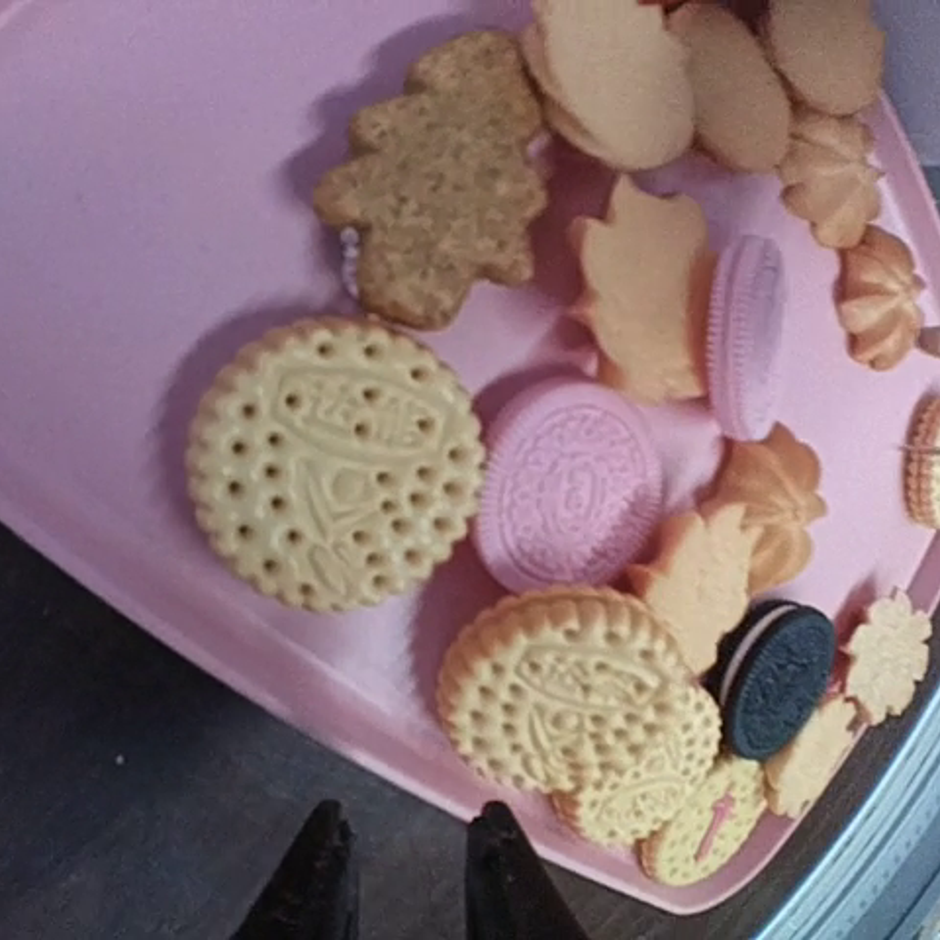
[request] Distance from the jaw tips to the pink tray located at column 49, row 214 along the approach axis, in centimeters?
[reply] Around 3.4 cm
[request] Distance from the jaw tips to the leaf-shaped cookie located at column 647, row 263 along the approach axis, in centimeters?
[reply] Around 5.3 cm
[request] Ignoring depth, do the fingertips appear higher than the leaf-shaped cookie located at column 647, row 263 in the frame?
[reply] Nope
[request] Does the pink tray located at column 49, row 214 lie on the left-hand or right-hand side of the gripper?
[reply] Left
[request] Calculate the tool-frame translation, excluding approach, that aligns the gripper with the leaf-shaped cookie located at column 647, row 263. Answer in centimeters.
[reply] Right by 4.2 cm, up by 7.9 cm
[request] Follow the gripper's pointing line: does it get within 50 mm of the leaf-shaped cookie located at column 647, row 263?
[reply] Nope
